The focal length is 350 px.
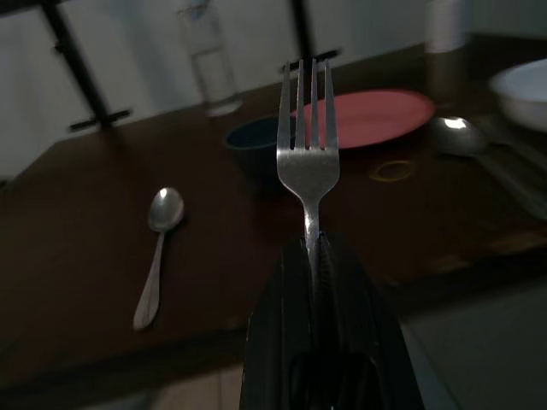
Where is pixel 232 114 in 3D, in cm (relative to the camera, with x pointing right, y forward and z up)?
(-8.3, 68.8, 16.9)

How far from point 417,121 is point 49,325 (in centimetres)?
42.1

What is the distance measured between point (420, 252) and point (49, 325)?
307mm

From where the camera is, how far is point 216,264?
0.999 ft

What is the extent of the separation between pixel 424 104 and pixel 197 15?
422 millimetres

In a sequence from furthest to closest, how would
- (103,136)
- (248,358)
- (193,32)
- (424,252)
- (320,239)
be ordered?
(103,136), (193,32), (424,252), (320,239), (248,358)

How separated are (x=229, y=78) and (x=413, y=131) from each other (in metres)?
0.421

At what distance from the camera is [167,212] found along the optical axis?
14.97 inches

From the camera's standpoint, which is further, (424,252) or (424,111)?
(424,111)

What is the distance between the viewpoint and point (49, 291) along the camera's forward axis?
13.23 inches

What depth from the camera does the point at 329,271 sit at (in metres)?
0.083

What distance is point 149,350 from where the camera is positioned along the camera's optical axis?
0.813ft

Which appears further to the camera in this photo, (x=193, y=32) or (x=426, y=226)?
(x=193, y=32)

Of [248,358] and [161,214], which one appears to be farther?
[161,214]

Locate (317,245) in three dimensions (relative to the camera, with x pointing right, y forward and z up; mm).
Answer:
(13, 103, -13)

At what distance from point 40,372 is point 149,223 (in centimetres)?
16.8

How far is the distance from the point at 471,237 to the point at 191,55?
56.0 cm

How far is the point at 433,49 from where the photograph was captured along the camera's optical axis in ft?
2.346

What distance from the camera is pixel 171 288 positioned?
292 mm

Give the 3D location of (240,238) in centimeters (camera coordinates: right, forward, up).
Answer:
(-3.2, 32.7, -3.6)

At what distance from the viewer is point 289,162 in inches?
5.15

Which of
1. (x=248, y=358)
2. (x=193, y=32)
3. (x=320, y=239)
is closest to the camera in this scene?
(x=248, y=358)

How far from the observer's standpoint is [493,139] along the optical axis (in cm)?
35.6
